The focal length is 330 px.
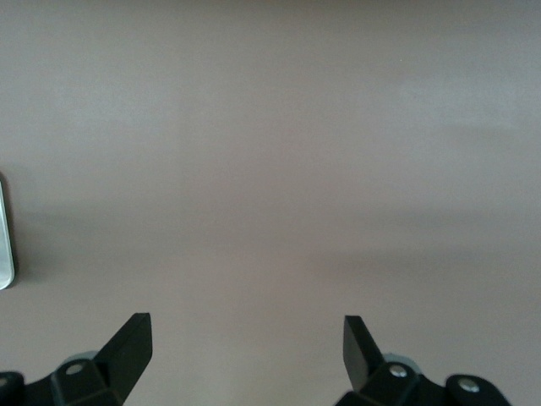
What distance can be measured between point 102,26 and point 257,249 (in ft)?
1.418

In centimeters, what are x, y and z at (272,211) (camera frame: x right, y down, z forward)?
(0.0, 1.3, 55.9)

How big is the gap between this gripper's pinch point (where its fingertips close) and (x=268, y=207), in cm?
39.7

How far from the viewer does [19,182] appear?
0.546m

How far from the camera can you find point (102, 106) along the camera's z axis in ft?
1.725

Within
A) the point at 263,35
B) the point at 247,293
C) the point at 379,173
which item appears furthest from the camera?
the point at 247,293

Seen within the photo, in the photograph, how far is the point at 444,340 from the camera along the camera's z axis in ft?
1.983

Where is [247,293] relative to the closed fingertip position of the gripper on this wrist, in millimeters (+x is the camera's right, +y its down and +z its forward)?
(-35, 99, 421)

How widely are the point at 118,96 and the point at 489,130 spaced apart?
60.9 centimetres

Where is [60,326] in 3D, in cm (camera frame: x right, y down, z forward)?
(-38.9, 22.3, 59.3)

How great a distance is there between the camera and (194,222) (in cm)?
56.1

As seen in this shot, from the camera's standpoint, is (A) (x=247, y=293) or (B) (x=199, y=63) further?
(A) (x=247, y=293)

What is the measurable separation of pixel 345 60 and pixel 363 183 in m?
0.199

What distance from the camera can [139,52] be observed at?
512 millimetres

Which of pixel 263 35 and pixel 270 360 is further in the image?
pixel 270 360

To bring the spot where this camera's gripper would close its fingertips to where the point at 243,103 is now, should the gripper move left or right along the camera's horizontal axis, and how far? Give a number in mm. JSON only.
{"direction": "left", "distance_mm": 36}

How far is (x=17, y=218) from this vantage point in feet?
1.828

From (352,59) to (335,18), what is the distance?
2.66 inches

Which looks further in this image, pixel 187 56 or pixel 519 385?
pixel 519 385

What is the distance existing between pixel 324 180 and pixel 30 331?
59.9 centimetres

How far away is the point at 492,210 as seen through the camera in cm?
56.2

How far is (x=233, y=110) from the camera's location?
52.9 cm

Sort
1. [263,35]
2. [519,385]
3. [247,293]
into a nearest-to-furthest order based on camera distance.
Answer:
[263,35] < [247,293] < [519,385]

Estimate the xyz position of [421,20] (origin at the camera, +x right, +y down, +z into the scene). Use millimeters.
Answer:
(233, -287, 507)

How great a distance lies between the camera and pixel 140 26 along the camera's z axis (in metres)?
0.505

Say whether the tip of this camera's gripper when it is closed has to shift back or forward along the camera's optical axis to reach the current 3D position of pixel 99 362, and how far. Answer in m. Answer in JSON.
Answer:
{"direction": "back", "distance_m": 0.050}

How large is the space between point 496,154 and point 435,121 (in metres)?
0.121
